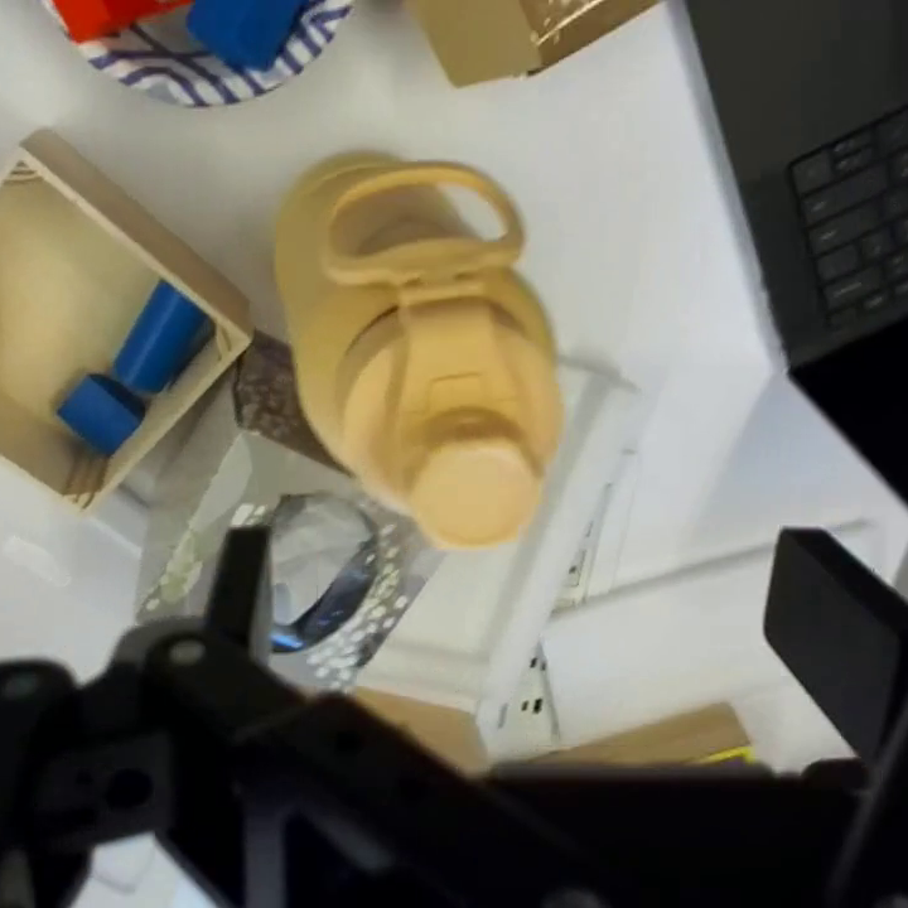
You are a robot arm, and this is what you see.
Q1. Which direction would be a mistaken instruction for sliding from the tall yellow bottle at <413, 339> over to the longer blue cylinder at <162, 339> in this image, right or left?
A1. Right

Q2. Which half of the photo should I crop off to remove the small dark-blue block at <100, 411>, right or left?
A2. Left

Q3. Which fits the blank to make this false, farther from or closer to: 'the small dark-blue block at <100, 411> is ___ the camera than the tall yellow bottle at <413, 339>'?
A3. Closer to

Q4. If you widened the canvas to add room next to the tall yellow bottle at <413, 339> on the side away from the longer blue cylinder at <162, 339>, which edge would you extend, left or right?
A4. Right

Q5. To centre the small dark-blue block at <100, 411> in the photo, should the small dark-blue block at <100, 411> be slid right or left, as seen from the camera?
A5. Right

